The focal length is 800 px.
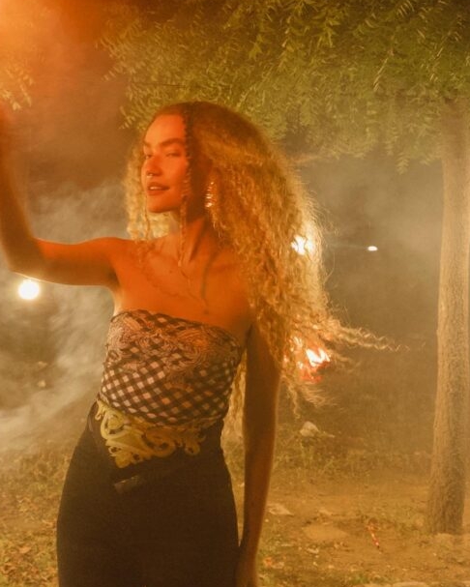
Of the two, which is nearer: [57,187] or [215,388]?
[215,388]

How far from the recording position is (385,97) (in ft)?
21.5

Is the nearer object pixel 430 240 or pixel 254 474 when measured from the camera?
pixel 254 474

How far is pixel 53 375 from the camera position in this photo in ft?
37.1

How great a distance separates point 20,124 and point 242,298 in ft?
25.8

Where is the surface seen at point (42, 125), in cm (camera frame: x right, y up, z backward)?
(-288, 251, -1173)

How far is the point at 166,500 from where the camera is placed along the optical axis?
7.76ft

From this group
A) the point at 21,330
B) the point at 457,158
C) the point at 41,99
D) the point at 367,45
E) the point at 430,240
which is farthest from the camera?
the point at 430,240

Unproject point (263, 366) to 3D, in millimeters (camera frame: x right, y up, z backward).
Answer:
(92, -240, -2670)

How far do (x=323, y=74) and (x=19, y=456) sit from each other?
513 centimetres

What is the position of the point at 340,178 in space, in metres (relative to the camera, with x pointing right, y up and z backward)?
(2.42, 2.65, -18.62)

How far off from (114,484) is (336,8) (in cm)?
387

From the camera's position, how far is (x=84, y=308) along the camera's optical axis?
12854 mm

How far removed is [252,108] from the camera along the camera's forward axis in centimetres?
623

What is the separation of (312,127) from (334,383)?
5497mm

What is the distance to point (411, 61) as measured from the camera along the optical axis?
17.8ft

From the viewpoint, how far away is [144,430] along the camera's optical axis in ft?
7.85

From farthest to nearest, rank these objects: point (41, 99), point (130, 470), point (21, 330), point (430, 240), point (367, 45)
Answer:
point (430, 240) > point (21, 330) > point (41, 99) > point (367, 45) > point (130, 470)

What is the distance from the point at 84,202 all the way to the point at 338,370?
5.03 metres

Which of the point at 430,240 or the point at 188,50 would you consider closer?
the point at 188,50

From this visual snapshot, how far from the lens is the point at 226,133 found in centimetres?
271

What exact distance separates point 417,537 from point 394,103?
3608 mm

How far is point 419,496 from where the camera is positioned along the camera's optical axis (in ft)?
27.6
